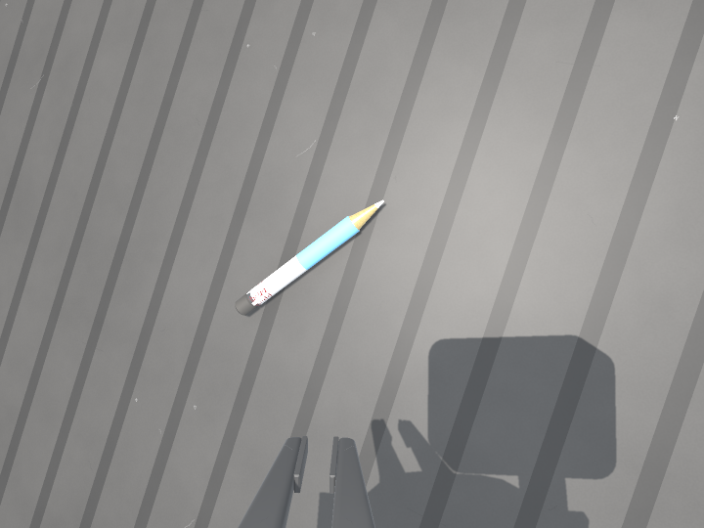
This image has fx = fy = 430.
Q: Determine the distance from the pen located at [304, 260] to the surface at [234, 158]. [m] Answer in a sentence.
A: Measured in 3D, the distance from the pen located at [304, 260] to the surface at [234, 158] is 0.075 meters.
Q: how far apart the surface at [664, 152] and the surface at [73, 263]
[m] Answer in a sentence.
A: The Euclidean distance from the surface at [664, 152] to the surface at [73, 263] measures 0.316 meters.
Q: Camera distance of the pen located at [304, 260]? [m] Answer in a sentence.
A: In this image, the depth of the pen located at [304, 260] is roughly 0.208 meters.
Q: depth from camera for the surface at [664, 152]
[m] Answer in a sentence.
A: The distance between the lens and the surface at [664, 152] is 0.172 meters.
